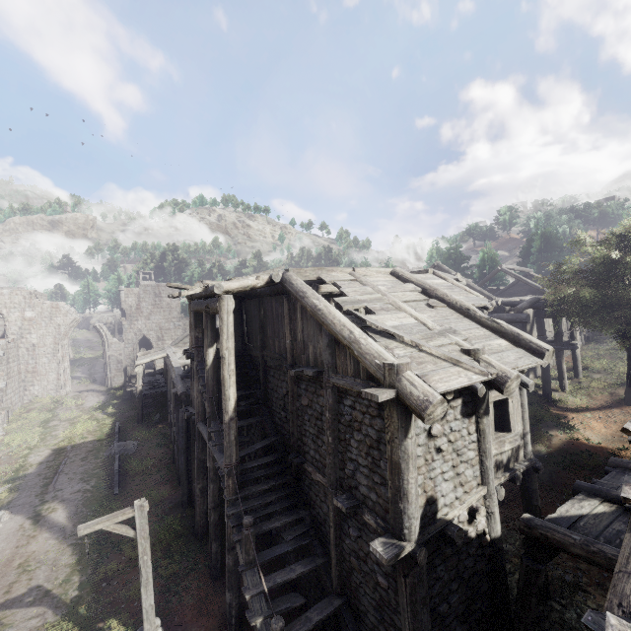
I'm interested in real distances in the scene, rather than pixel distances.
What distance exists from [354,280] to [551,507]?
36.1ft

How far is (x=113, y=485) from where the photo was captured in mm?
17531

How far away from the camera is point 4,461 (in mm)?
20125

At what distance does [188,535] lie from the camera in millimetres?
13781

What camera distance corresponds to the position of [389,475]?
627 cm

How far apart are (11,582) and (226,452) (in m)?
10.6

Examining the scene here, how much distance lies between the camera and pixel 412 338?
766 cm

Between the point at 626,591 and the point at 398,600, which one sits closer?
the point at 626,591

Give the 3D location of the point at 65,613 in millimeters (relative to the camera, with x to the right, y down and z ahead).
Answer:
(-8250, 9845, 10414)

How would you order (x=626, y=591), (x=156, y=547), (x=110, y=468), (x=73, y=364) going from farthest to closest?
1. (x=73, y=364)
2. (x=110, y=468)
3. (x=156, y=547)
4. (x=626, y=591)

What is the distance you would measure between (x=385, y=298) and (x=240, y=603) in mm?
10397

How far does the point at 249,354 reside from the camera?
14242mm

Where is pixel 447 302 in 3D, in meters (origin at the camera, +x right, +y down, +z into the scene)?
(4.37, -0.44, 10.48)

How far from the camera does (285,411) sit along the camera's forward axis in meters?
11.1

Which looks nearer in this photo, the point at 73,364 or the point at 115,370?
the point at 115,370

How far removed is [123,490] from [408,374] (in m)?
18.1

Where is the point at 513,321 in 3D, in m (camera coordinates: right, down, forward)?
(11.24, 0.36, 17.94)

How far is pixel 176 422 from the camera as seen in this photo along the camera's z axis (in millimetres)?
17484

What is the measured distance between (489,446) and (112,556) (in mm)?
15021

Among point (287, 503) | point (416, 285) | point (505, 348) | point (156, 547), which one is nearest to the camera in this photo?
point (505, 348)

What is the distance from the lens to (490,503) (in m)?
7.38

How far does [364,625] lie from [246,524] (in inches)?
143

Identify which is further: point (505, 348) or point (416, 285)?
point (416, 285)
